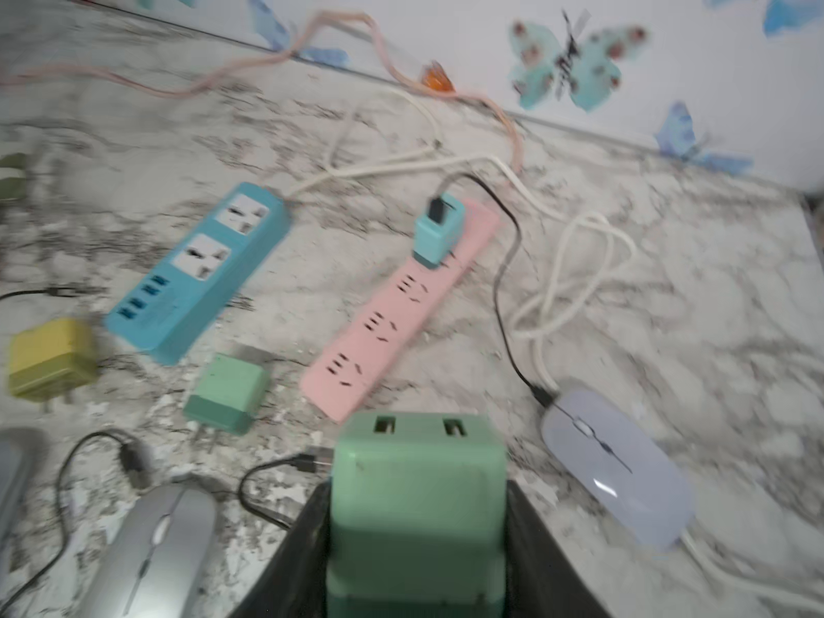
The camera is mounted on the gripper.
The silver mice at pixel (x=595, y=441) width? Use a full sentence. The silver mice at pixel (x=595, y=441) measures 0.056 m across.
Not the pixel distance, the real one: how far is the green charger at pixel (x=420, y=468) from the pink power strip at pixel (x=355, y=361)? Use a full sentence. The actual distance between the green charger at pixel (x=420, y=468) and the pink power strip at pixel (x=355, y=361) is close to 0.187 m.
